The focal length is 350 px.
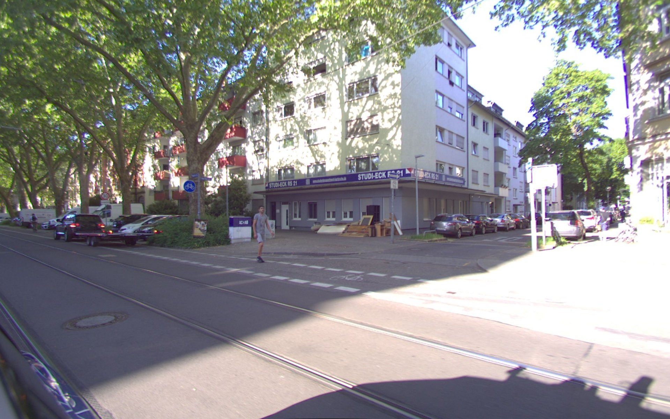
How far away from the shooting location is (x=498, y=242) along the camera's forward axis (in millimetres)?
18176

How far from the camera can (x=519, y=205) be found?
44910mm

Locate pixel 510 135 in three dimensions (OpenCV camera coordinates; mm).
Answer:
(23145, -9103, 44686)

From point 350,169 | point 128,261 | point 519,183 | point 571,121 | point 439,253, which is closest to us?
point 128,261

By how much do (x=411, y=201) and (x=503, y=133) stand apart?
2539cm

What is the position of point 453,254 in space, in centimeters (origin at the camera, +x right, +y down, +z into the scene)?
(454, 164, 1279)

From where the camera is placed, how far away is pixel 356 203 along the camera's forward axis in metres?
25.6

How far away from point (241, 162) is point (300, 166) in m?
7.99

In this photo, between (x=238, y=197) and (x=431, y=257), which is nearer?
(x=431, y=257)

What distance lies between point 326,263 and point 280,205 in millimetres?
20987

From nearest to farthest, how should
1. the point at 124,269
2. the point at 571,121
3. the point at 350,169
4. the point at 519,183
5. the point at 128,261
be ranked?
1. the point at 124,269
2. the point at 128,261
3. the point at 350,169
4. the point at 571,121
5. the point at 519,183

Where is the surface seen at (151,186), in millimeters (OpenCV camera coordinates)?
(-25652, -2995, 50129)

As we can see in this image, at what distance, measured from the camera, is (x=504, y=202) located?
1657 inches

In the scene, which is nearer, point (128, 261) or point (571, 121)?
point (128, 261)

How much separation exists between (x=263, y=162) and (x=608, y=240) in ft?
86.5

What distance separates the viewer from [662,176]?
16156 millimetres

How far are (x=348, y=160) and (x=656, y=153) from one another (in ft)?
57.0

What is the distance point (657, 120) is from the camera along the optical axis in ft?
52.9

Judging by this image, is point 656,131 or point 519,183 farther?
point 519,183

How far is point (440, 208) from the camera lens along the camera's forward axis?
1089 inches

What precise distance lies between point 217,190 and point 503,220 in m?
27.1

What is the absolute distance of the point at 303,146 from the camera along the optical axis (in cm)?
2970

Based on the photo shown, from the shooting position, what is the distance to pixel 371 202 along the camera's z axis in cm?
2489
